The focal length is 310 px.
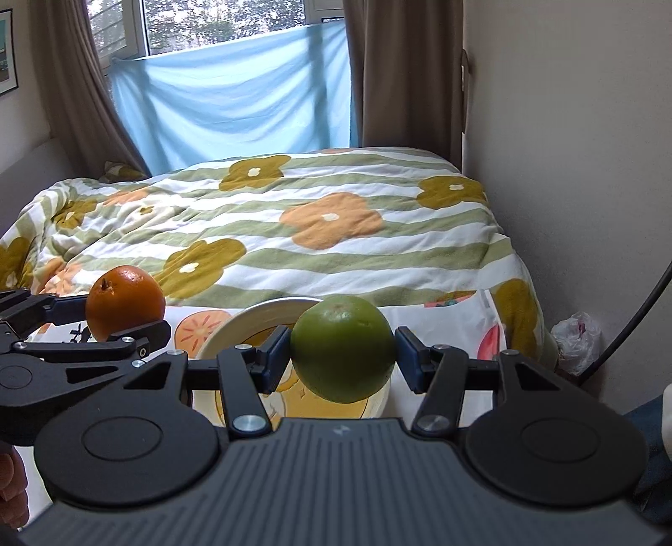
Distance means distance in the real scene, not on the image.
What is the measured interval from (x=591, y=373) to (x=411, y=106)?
1.253 meters

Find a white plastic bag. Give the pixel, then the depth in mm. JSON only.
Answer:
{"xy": [578, 336], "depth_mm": 583}

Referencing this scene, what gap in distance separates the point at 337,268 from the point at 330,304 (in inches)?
23.21

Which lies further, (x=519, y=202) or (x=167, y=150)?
(x=167, y=150)

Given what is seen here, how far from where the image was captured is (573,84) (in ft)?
1.684

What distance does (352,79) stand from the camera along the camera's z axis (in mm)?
1255

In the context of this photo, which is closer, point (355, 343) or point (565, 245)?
point (355, 343)

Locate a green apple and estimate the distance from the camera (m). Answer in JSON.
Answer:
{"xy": [342, 353], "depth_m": 0.120}

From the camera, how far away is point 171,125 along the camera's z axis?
138.4 centimetres

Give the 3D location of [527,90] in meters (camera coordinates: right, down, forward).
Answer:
(0.568, -0.512, 0.720)

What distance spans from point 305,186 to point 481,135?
733mm

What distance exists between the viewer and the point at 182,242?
0.868 metres

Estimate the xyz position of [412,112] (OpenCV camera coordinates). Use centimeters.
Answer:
(32.8, -66.9, 128.3)

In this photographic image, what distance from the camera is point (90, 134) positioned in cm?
124.1

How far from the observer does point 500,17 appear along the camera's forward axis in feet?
2.308

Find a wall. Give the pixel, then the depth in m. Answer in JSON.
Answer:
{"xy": [567, 168], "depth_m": 0.629}

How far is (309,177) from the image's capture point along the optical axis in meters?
1.071

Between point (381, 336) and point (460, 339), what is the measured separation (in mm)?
245

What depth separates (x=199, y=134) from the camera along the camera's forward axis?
1.430 meters

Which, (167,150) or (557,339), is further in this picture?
(167,150)
